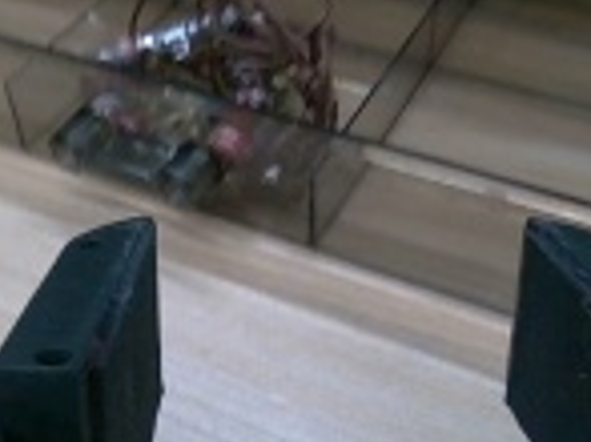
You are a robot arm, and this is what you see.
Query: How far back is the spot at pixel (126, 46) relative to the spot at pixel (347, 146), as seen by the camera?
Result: 7.1 centimeters.
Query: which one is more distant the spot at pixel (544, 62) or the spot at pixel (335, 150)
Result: The spot at pixel (544, 62).
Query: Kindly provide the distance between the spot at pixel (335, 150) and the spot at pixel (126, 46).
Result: 9.1 centimeters.
